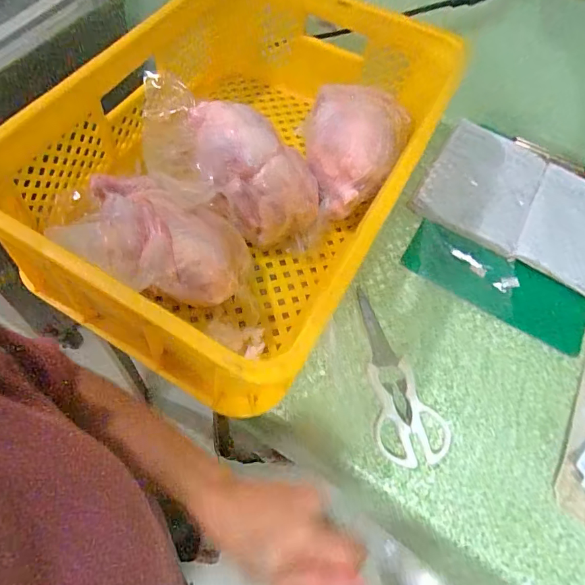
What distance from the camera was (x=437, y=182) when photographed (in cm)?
62.3

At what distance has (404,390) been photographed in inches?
19.27

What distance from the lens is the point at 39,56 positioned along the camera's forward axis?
612mm

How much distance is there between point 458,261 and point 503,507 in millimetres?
277

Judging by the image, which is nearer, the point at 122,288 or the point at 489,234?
the point at 122,288

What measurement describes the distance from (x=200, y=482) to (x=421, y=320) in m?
0.331

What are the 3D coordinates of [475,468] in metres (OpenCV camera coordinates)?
(0.180, 0.176, 0.467)

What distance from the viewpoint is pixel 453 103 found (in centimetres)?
71.7

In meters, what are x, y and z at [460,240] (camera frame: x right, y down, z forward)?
(0.215, -0.070, 0.592)

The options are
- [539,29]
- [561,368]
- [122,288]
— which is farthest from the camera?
[539,29]

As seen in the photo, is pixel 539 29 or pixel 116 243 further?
pixel 539 29

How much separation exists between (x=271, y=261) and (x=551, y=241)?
0.369 m

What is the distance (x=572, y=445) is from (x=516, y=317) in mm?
146

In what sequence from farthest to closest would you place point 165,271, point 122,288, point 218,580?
1. point 218,580
2. point 165,271
3. point 122,288

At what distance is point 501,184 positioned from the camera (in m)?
0.635

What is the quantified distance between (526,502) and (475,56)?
22.37 inches

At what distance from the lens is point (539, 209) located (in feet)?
2.065

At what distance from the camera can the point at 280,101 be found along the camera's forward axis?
66.9 centimetres

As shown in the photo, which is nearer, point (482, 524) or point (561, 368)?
point (482, 524)

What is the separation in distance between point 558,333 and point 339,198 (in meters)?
0.303

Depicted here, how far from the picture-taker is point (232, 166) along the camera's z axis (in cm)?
49.2

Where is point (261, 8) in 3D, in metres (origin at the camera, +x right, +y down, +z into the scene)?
(-0.045, -0.395, 0.580)

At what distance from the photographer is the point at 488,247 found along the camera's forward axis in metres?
0.592
